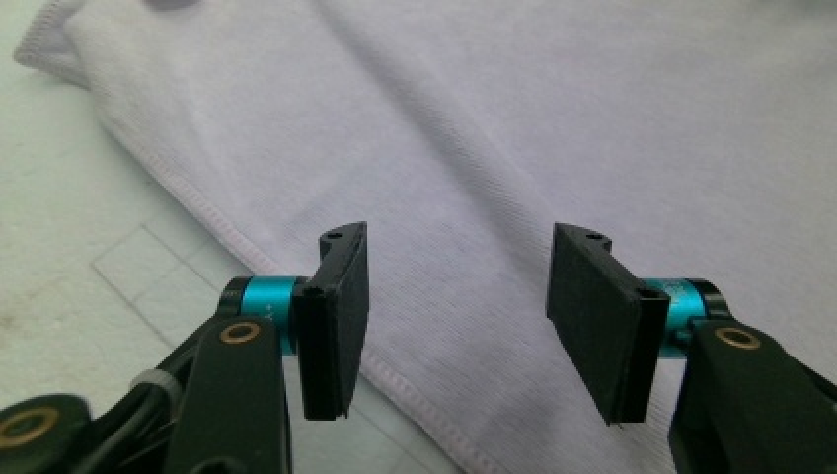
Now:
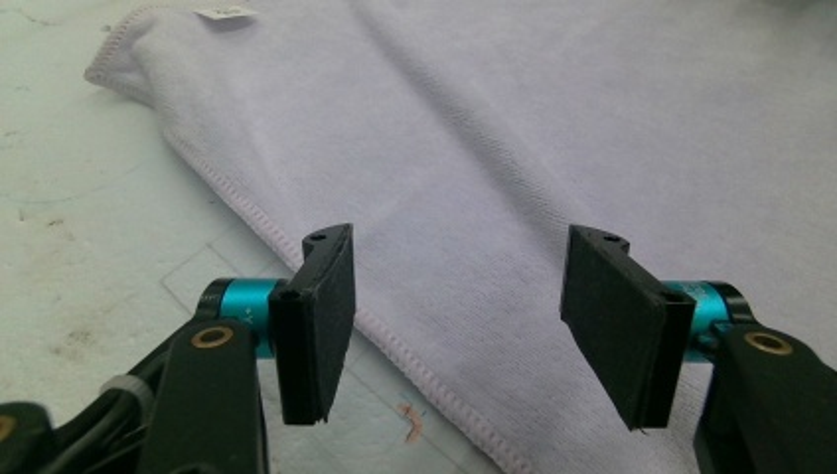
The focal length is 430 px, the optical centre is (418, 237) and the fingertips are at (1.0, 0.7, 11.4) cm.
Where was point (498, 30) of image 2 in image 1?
[449, 3]
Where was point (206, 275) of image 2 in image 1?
[139, 256]
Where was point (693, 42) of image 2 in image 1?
[645, 10]
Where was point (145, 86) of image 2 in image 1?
[79, 66]
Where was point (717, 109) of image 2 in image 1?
[667, 76]
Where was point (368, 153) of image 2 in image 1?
[310, 128]
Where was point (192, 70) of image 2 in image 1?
[126, 48]
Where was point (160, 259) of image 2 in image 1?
[91, 242]
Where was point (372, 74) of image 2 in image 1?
[318, 49]
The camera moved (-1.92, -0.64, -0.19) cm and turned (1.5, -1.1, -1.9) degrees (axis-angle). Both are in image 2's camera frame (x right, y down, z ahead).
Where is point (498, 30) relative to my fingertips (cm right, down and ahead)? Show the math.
Match in image 1: (449, 3)
Lens distortion: small
With the camera's turn undone = (449, 3) rotated by (-1.5, 1.1, 1.9) degrees = (464, 18)
Parallax in x = 464 - 498 = -34 px
Pixels from centre = 464 - 418 = 46 px
Depth = (focal length * move right - pixels from centre * move ahead) / parallax = (430 * (-1.92) - 46 * (-0.19)) / (-34) = (-825.6 - (-8.74)) / (-34) = -816.86 / (-34) = 24.0 cm
Right of the camera = (x - centre x) * depth / focal length = (498 - 418) * 24.0 / 430 = 4.5 cm
Down from the camera = (y - centre y) * depth / focal length = (30 - 237) * 24.0 / 430 = -11.6 cm
From the fingertips = (right, down, depth) - fingertips = (4.5, -11.6, 24.0) - (1.0, 0.7, 11.4) = (3.5, -12.3, 12.6) cm
If I closed now, would that point be between the fingertips? no
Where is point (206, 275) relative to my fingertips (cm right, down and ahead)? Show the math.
Match in image 1: (139, 256)
Lens distortion: small
With the camera's turn undone = (139, 256) rotated by (-1.5, 1.1, 1.9) degrees = (150, 258)
Parallax in x = 150 - 206 = -56 px
Pixels from centre = 150 - 418 = -268 px
Depth = (focal length * move right - pixels from centre * move ahead) / parallax = (430 * (-1.92) - (-268) * (-0.19)) / (-56) = (-825.6 - 50.92) / (-56) = -876.52 / (-56) = 15.7 cm
Right of the camera = (x - centre x) * depth / focal length = (206 - 418) * 15.7 / 430 = -7.7 cm
Down from the camera = (y - centre y) * depth / focal length = (275 - 237) * 15.7 / 430 = 1.4 cm
From the fingertips = (right, down, depth) - fingertips = (-7.7, 1.4, 15.7) - (1.0, 0.7, 11.4) = (-8.7, 0.7, 4.3) cm
If I closed now, would that point be between the fingertips? no
